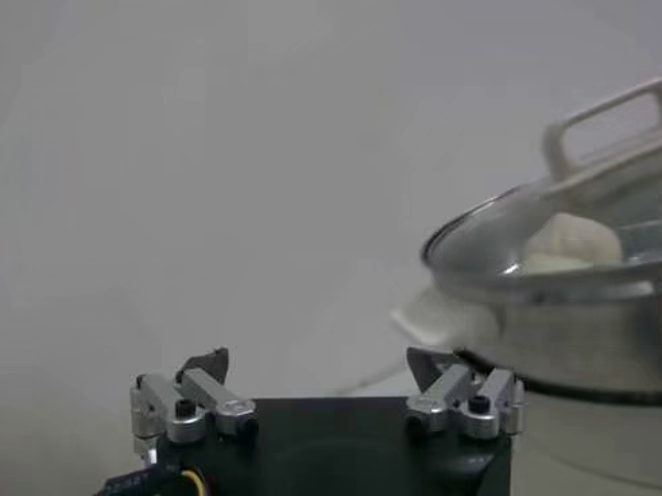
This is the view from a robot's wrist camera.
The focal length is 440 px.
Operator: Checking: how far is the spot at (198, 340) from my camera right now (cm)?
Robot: 61
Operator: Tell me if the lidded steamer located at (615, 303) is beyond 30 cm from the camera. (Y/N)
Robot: N.
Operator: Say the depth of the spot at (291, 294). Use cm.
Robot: 63
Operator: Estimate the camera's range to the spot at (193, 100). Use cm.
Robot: 58
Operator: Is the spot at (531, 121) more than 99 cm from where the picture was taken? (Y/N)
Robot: N.
